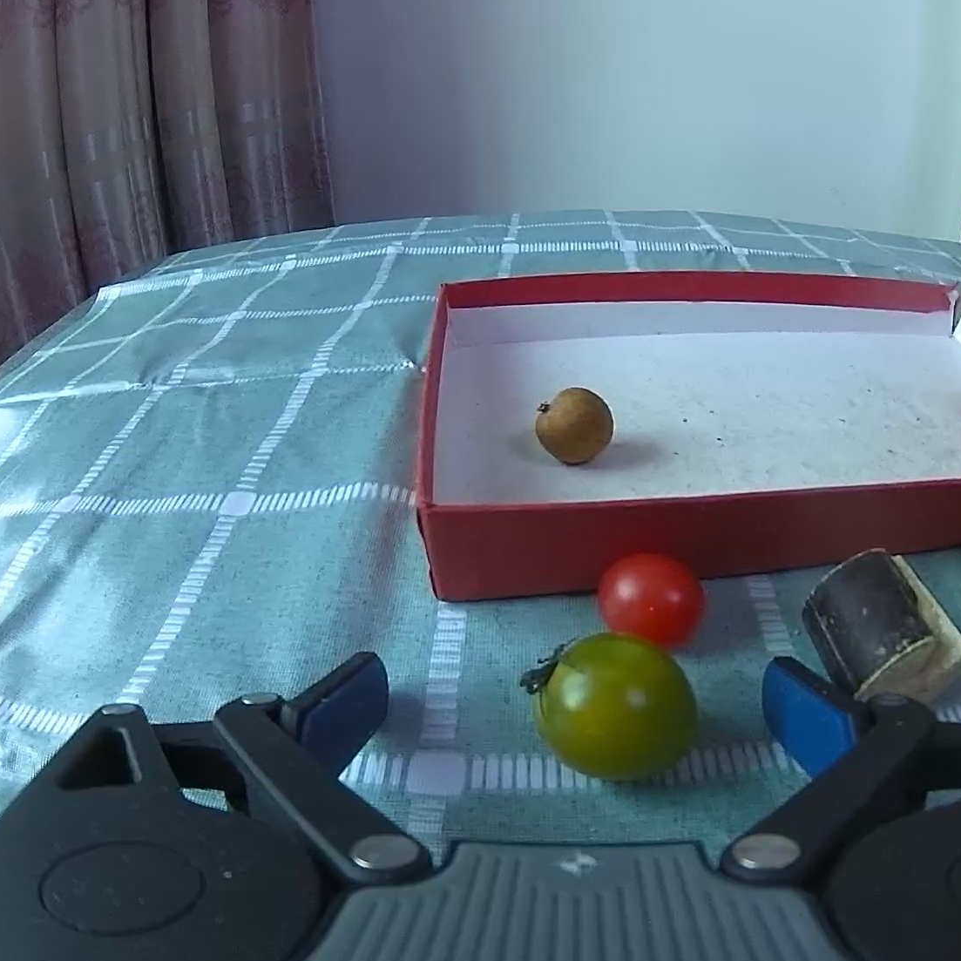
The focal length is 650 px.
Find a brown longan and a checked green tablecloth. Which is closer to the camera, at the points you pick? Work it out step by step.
Brown longan: pixel (574, 425), depth ≈ 22.2 cm
Checked green tablecloth: pixel (160, 445), depth ≈ 25.1 cm
Depths: 22.2 < 25.1
Closer to the camera: brown longan
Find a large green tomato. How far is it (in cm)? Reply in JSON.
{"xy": [615, 717], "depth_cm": 12.6}
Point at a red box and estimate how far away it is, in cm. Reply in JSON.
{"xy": [770, 541], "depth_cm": 18.1}
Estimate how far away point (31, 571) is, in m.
0.181
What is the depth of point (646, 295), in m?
0.324
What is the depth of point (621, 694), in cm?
12.7
